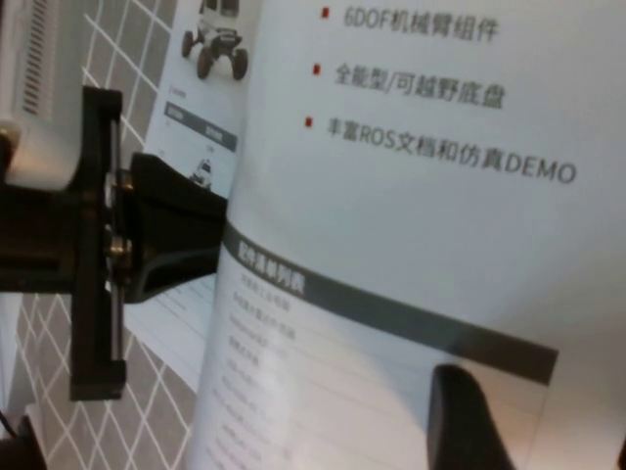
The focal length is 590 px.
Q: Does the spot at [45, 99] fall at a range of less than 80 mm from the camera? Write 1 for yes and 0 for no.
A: 0
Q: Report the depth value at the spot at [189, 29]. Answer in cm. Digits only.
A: 37.9
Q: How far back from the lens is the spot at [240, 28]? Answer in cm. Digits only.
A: 33.5
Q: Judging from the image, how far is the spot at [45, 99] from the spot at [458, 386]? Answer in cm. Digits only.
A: 15.8
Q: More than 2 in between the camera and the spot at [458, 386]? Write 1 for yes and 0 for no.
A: 1
